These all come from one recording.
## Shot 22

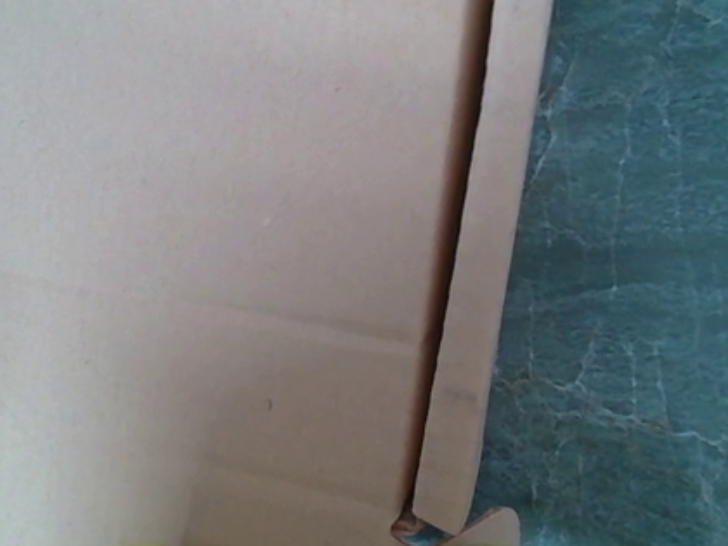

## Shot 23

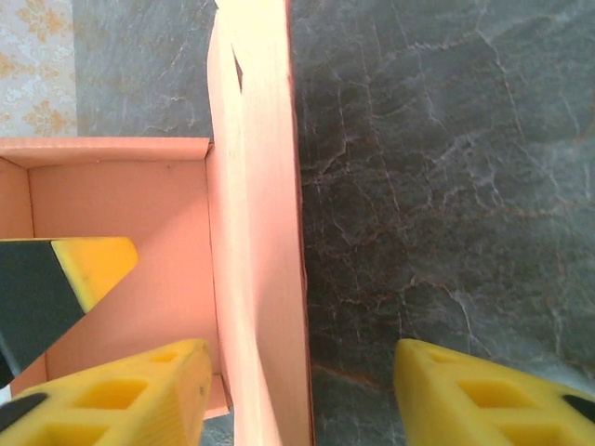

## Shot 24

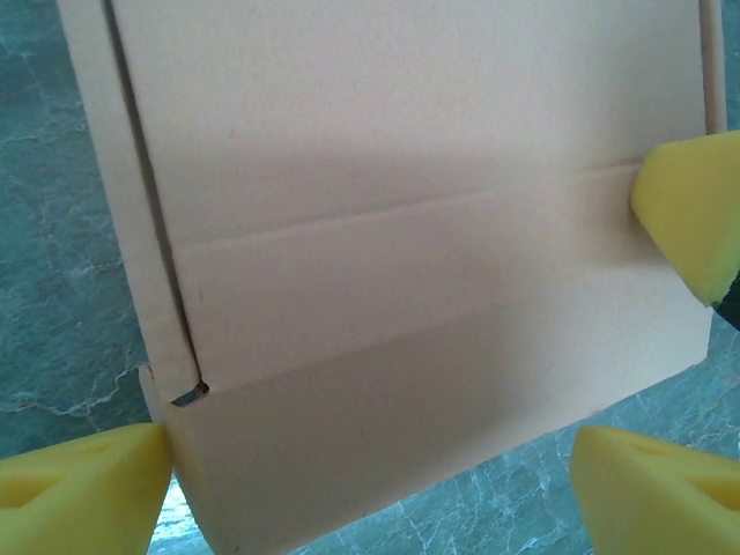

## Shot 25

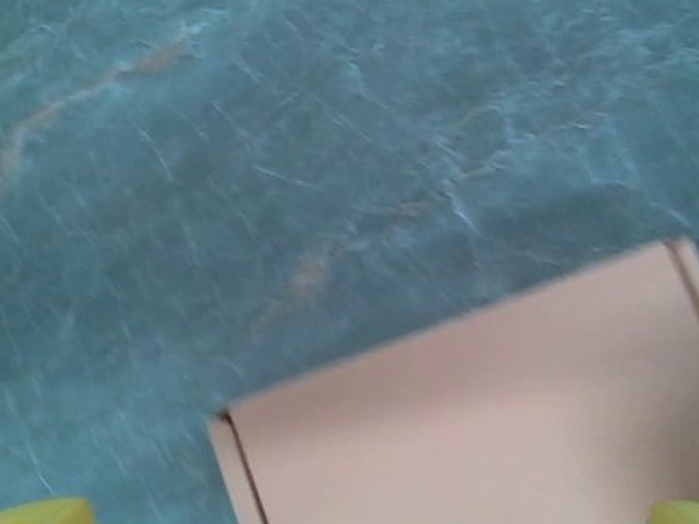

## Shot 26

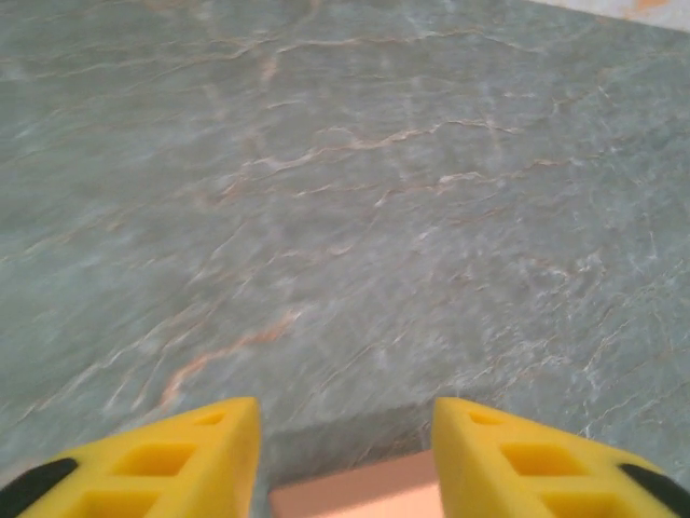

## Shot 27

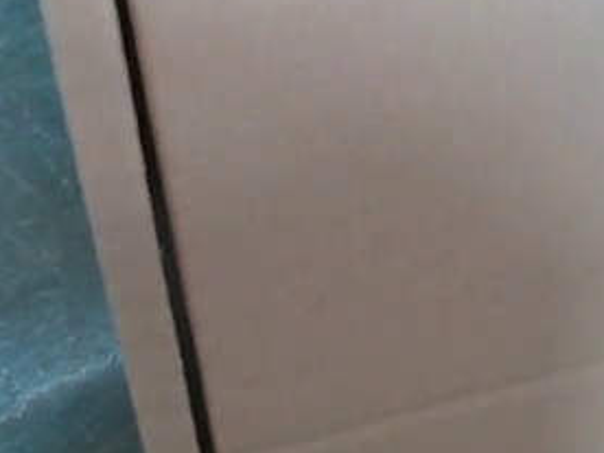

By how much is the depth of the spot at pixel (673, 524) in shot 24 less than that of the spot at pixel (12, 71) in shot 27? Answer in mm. 66 mm
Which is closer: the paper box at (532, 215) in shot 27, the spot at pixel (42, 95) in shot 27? the paper box at (532, 215) in shot 27
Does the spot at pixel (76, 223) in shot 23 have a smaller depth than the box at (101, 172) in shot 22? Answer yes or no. no
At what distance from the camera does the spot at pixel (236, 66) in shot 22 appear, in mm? around 88 mm
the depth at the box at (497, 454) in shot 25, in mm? around 169 mm
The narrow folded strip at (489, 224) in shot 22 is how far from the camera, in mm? around 83 mm
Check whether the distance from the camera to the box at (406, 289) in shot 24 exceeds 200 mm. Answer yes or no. no
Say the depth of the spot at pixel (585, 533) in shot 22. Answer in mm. around 116 mm
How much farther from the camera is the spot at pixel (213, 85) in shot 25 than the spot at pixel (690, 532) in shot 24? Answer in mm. 176 mm
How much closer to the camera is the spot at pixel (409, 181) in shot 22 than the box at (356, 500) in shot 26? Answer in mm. 141 mm
